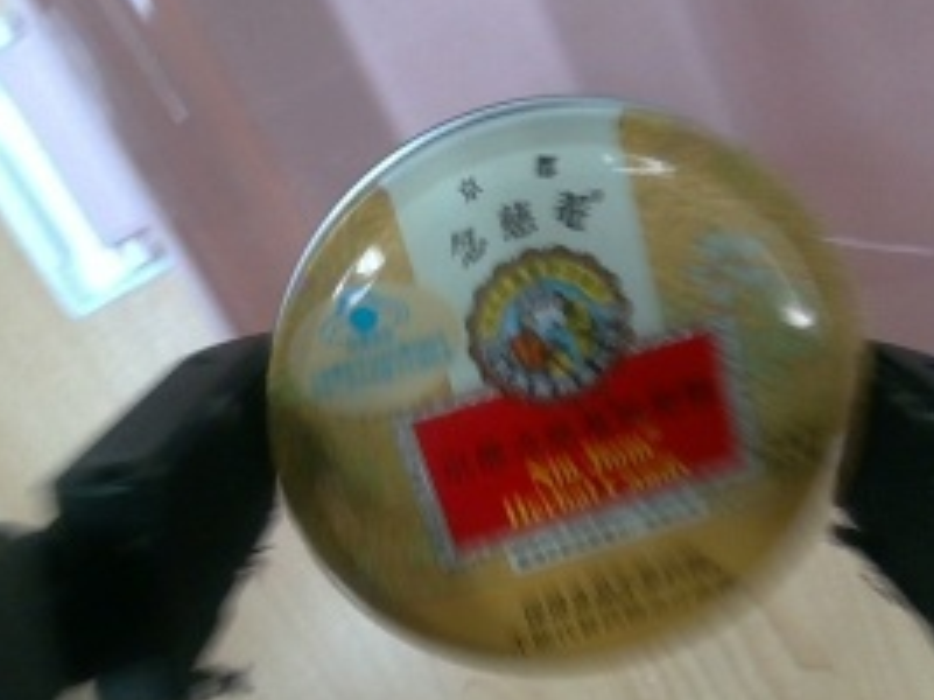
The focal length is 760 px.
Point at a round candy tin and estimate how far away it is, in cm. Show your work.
Position in the image: (561, 383)
Edges: (445, 646), (671, 118)
Size in pixels = √((671 − 445)² + (646 − 118)²) = 574 px
Real size ≈ 6.4 cm
Distance from the camera = focal length × real size ÷ size in pixels = 760 × 6.4 ÷ 574 = 8.5 cm
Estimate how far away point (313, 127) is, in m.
0.236
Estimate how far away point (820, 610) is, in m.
0.303
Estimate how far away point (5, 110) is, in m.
0.130
